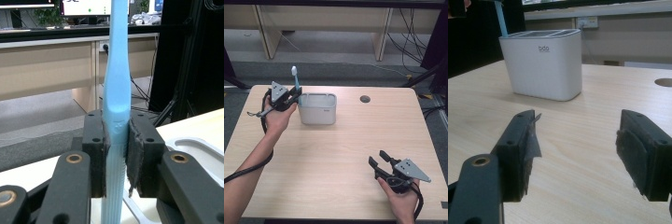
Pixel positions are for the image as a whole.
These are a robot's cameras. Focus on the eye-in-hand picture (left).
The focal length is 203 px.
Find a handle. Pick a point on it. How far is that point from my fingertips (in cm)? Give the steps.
Where the fingertips would meet: at (116, 123), depth ≈ 11.2 cm
Handle: at (117, 107), depth ≈ 9.0 cm
Ahead = object depth - fingertip depth = 9.0 - 11.2 = -2.2 cm
Right of the fingertips ≈ -0.2 cm
Down from the fingertips ≈ -0.8 cm
Straight-line distance = √(ahead² + right² + down²) = √((-2.2)² + (-0.2)² + (-0.8)²) = 2.3 cm
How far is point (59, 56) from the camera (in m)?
1.400
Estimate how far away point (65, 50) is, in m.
1.402
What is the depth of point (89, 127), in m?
0.089
